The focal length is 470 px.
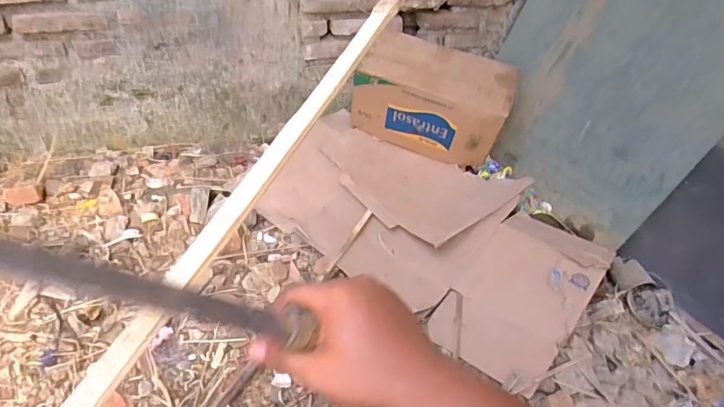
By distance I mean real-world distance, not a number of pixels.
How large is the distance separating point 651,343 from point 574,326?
166 millimetres

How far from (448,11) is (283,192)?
78.2 centimetres

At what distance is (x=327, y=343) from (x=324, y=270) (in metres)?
0.735

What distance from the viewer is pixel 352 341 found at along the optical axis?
324mm

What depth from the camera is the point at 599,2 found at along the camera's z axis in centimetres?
114.9

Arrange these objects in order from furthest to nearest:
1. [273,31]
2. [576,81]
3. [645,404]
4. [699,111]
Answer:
[273,31] > [576,81] > [699,111] > [645,404]

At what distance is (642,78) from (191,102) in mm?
1189

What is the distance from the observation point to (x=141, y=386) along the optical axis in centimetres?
86.1

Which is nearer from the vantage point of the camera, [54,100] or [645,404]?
[645,404]

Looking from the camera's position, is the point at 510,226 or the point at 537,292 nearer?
the point at 537,292

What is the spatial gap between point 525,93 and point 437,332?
0.761 m

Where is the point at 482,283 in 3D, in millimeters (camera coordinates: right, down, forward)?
(273, 181, 1065)

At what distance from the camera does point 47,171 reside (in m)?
1.274

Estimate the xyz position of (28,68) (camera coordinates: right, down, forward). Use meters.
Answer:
(-0.891, -0.361, 1.260)

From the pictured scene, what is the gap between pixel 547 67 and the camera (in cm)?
129.5

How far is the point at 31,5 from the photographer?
1189mm

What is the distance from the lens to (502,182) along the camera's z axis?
1.240 meters

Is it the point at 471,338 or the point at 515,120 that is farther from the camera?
the point at 515,120

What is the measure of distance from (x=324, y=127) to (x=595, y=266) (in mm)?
809

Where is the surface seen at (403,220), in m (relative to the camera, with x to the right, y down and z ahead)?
(0.104, 0.042, 1.174)

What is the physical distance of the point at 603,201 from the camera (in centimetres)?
116.4

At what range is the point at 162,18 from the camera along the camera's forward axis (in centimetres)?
125.7

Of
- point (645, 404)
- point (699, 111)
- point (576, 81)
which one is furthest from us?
point (576, 81)
